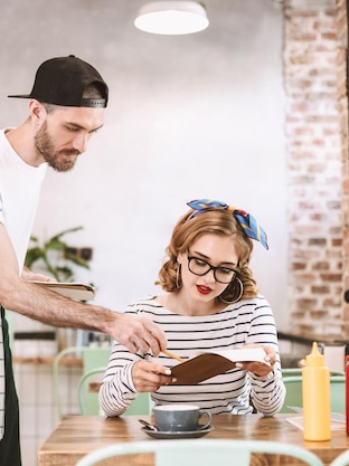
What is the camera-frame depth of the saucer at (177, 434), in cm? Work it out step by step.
Edge pixels: (142, 431), (212, 430)
True span parallel to the image plane ≈ 14.4 cm
Span in pixels = √((212 - 142)² + (431 - 430)²) = 70 px
Focal length ≈ 840 px
Depth = focal length × true span / span in pixels = 840 × 14.4 / 70 = 172.8 cm
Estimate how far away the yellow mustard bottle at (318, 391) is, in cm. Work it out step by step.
Edge pixels: (314, 341), (317, 441)
True span parallel to the image plane ≈ 20.8 cm
Span in pixels = √((317 - 314)² + (441 - 341)²) = 100 px
Depth = focal length × true span / span in pixels = 840 × 20.8 / 100 = 174.7 cm
